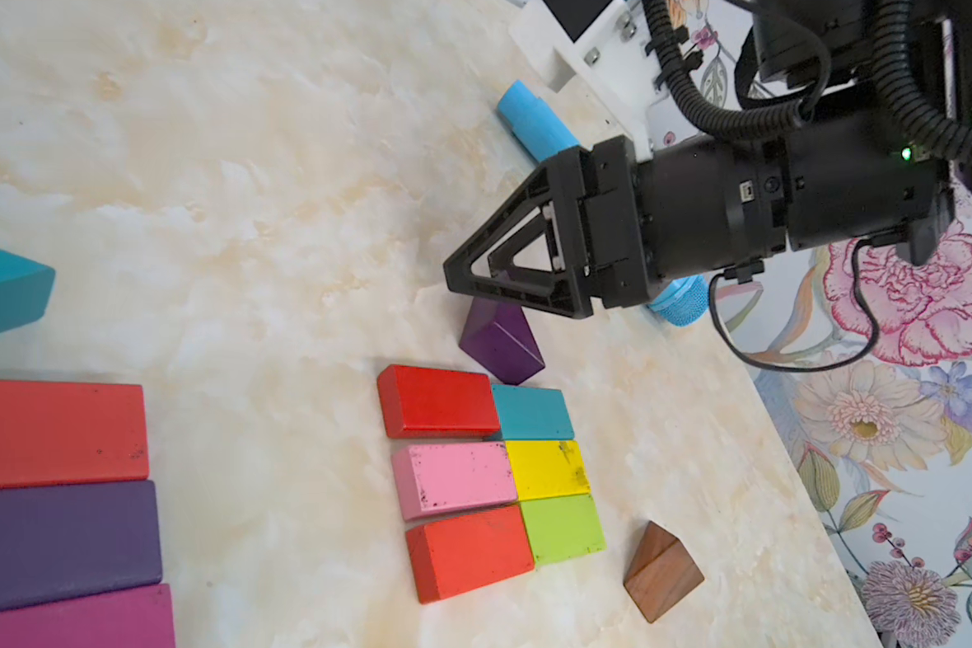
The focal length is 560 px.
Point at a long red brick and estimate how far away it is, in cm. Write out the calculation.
Position in the image: (5, 434)
Edge pixels: (0, 381), (7, 488)
Apparent size = √((7 − 0)² + (488 − 381)²) = 107 px
Actual size ≈ 2.8 cm
Depth = focal length × actual size / apparent size = 560 × 2.8 / 107 = 14.7 cm
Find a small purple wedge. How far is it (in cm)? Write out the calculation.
Position in the image: (499, 340)
Edge pixels: (469, 310), (541, 370)
Apparent size = √((541 − 469)² + (370 − 310)²) = 94 px
Actual size ≈ 5.1 cm
Depth = focal length × actual size / apparent size = 560 × 5.1 / 94 = 30.4 cm
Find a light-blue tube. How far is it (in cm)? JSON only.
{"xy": [536, 121], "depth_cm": 42.7}
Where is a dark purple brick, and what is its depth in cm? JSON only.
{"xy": [9, 550], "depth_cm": 14.4}
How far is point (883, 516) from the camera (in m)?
0.587
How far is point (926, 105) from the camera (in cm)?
18.7
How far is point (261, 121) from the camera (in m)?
0.274
